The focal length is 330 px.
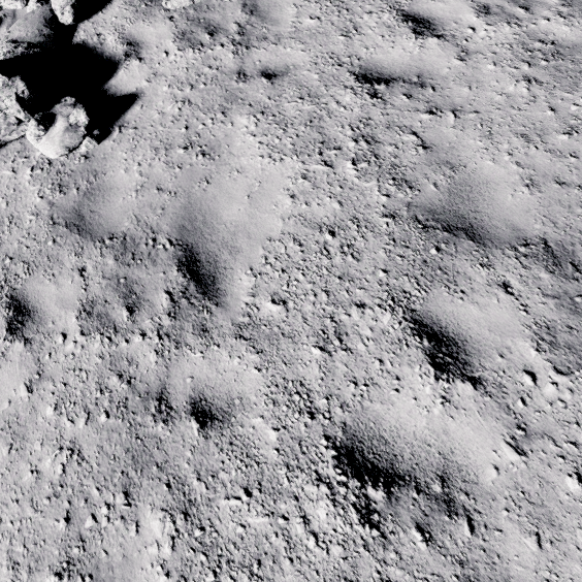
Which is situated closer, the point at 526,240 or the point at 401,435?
the point at 401,435

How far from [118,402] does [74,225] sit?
2.19m

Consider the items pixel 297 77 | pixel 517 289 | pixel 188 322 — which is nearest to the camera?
pixel 517 289

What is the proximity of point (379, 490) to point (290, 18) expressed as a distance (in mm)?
5776

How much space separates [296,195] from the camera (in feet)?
11.3

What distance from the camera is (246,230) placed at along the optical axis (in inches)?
135

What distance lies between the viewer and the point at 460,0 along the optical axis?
13.5ft

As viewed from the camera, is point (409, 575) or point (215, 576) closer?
point (409, 575)

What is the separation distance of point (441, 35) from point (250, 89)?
248 centimetres

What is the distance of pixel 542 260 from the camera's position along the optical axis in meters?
2.72

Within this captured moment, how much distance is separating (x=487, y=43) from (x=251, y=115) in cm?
296

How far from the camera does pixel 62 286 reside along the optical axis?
11.8ft

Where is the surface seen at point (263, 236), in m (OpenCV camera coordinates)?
(-0.27, -0.56, 3.35)

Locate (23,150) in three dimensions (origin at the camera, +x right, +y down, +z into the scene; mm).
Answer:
(-3633, -1923, 4536)

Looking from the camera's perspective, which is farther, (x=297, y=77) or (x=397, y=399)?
(x=297, y=77)

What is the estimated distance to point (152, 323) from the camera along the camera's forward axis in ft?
10.6

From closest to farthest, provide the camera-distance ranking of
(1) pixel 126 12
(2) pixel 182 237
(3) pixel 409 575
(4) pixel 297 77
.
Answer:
(3) pixel 409 575
(2) pixel 182 237
(4) pixel 297 77
(1) pixel 126 12

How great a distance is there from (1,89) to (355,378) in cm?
587

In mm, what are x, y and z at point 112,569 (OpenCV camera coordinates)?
(-1319, 2062, 2547)

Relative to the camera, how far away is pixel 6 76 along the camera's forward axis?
452cm

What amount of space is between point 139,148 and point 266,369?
3303 millimetres

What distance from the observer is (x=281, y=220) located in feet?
11.1

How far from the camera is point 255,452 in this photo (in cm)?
262
